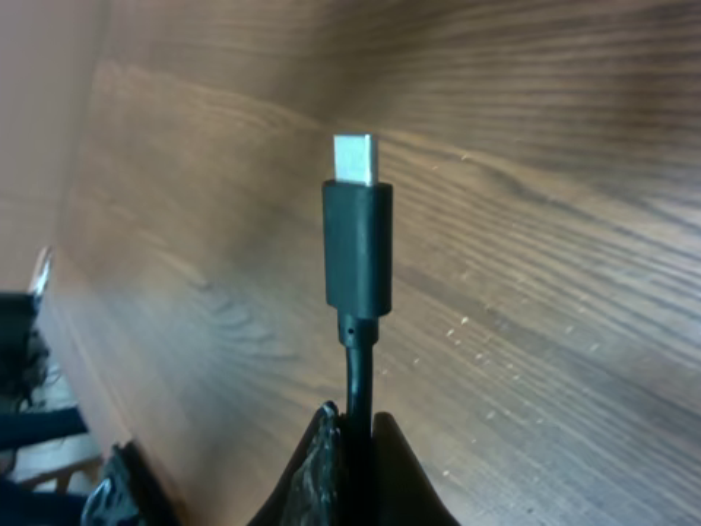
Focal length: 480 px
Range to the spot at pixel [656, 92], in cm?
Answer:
The camera is 19.5 cm from the spot at pixel [656, 92].
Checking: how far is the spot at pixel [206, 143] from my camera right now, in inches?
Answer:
17.9 in from the camera.
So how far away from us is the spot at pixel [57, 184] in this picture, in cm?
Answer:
Close to 74.6 cm.
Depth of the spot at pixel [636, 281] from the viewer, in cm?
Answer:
19.3 cm.
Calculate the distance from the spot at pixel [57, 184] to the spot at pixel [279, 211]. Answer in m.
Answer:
approx 0.559 m
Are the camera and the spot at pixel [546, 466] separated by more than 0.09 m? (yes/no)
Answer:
yes
